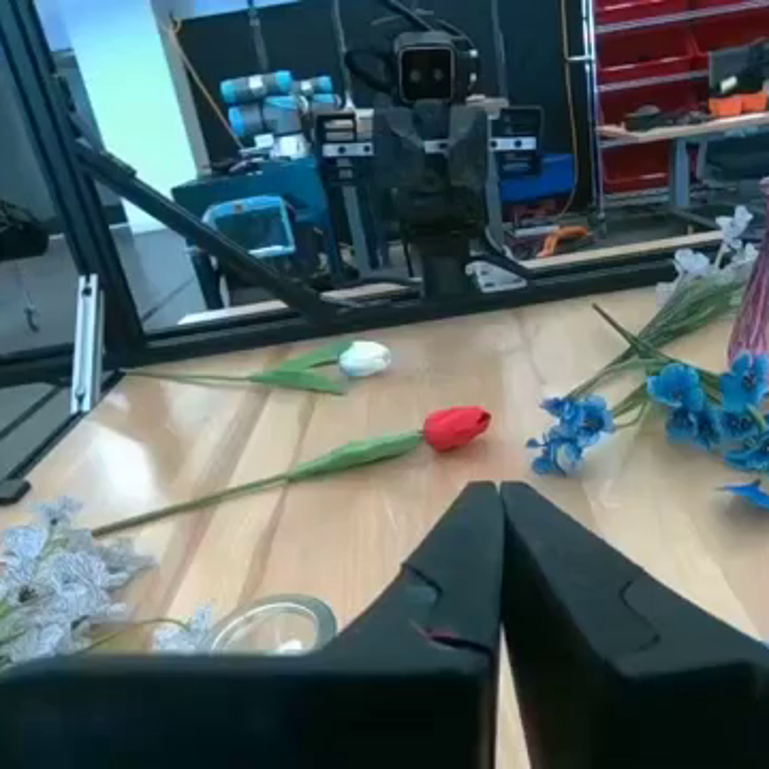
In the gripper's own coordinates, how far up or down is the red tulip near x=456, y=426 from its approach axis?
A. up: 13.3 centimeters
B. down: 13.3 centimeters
B. down: 13.3 centimeters
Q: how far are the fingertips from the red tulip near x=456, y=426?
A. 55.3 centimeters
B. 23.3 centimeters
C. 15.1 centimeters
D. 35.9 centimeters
D. 35.9 centimeters
